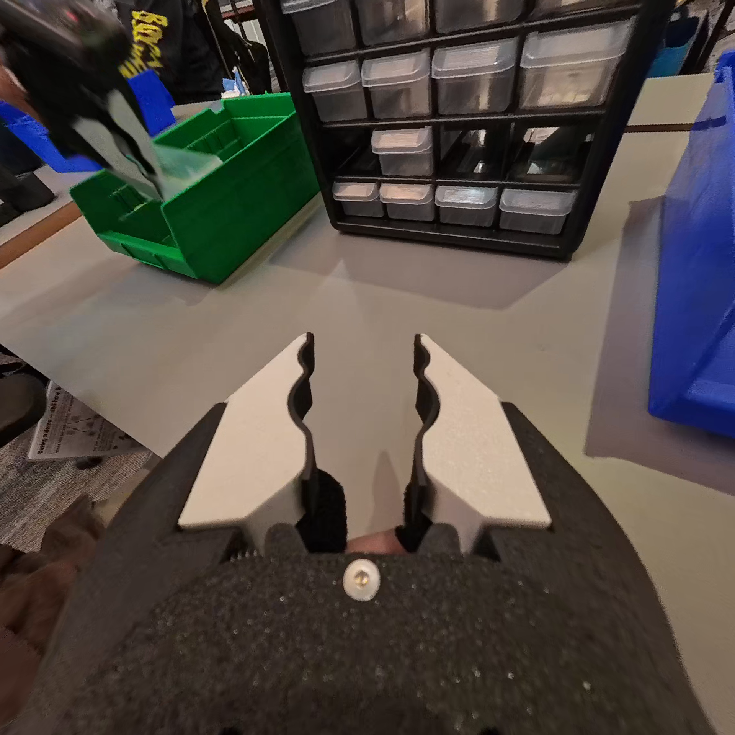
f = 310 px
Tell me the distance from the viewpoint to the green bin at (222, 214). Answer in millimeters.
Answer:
347 mm.
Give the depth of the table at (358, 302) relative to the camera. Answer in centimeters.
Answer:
Depth: 31 cm.
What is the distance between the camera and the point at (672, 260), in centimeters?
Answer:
The camera is 23 cm from the point at (672, 260).
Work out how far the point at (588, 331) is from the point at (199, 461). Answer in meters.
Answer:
Around 0.28 m, point to point.
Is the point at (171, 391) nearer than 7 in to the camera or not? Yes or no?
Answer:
no
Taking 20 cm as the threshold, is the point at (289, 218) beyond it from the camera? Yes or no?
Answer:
yes
